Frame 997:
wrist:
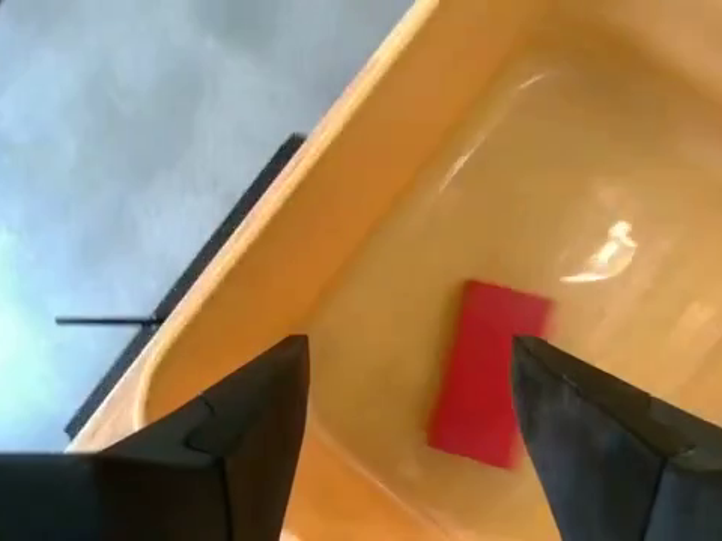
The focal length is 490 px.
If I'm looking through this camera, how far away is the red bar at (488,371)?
17 cm
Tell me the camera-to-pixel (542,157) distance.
17 cm
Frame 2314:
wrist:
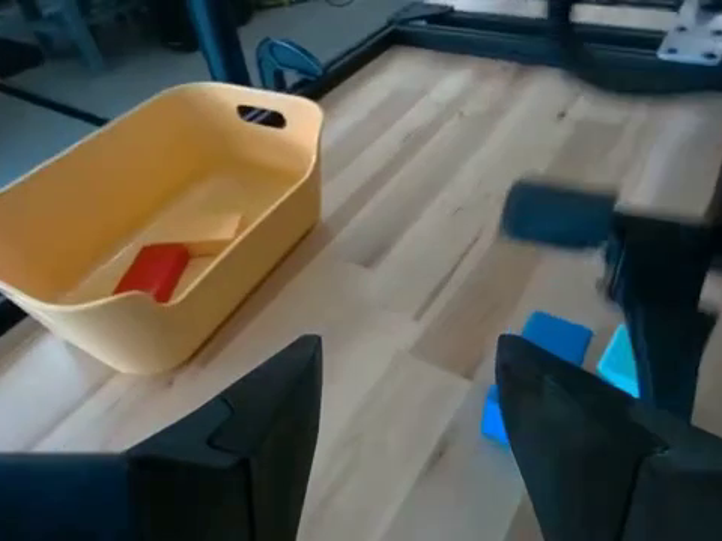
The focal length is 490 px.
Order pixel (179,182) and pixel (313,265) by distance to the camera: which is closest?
pixel (313,265)
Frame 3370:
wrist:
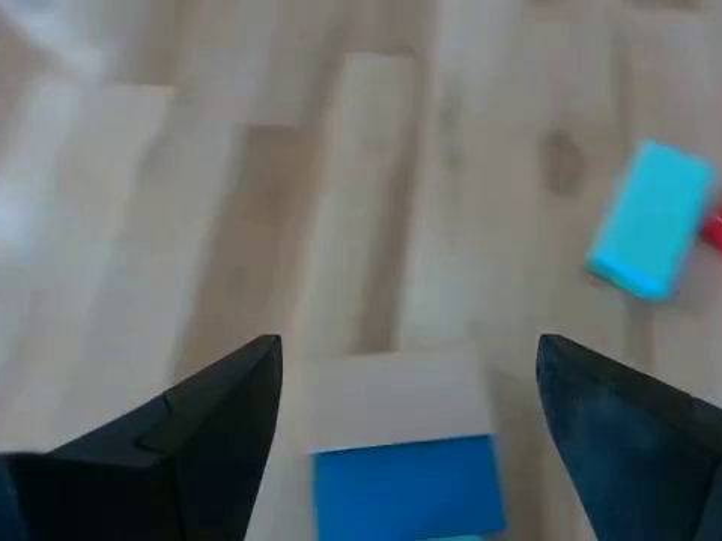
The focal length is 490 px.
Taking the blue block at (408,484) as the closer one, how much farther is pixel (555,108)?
7 cm
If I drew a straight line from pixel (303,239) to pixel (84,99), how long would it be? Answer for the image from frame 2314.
309 cm
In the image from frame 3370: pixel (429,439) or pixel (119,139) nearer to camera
pixel (429,439)
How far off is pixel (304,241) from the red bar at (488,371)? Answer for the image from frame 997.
8 cm
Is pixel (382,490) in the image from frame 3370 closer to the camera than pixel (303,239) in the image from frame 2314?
yes
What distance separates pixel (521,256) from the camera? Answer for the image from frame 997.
17 cm
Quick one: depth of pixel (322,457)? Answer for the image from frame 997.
17 cm
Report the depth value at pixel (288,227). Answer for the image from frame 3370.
21 cm
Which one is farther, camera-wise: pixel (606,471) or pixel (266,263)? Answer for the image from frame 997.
pixel (266,263)
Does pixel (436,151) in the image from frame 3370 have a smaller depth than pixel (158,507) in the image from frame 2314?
no
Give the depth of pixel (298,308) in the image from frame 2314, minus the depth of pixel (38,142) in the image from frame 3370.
6 cm
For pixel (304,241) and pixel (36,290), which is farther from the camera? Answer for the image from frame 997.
pixel (36,290)
